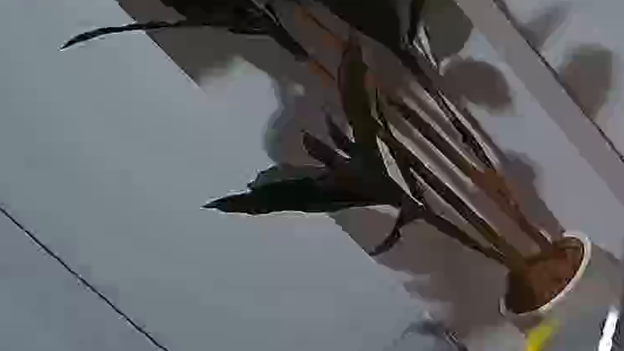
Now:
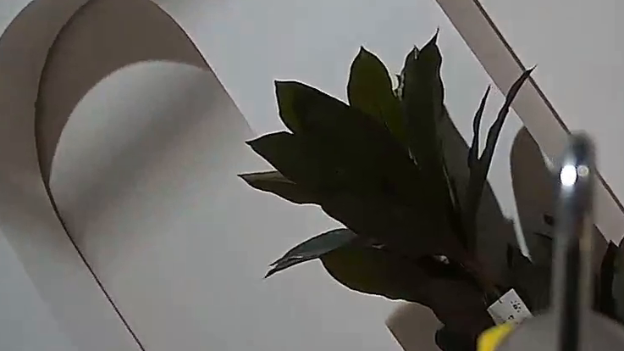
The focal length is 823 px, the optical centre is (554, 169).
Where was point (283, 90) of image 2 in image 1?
out of view
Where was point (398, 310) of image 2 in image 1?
out of view
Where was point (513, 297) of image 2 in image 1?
out of view
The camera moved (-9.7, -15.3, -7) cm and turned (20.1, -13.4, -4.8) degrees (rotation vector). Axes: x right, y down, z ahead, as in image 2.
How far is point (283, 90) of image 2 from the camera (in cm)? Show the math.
In image 1: out of view, so can't triangulate
Depth ≈ 122.8 cm
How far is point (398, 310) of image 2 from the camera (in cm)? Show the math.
In image 1: out of view, so can't triangulate
Depth ≈ 165.1 cm
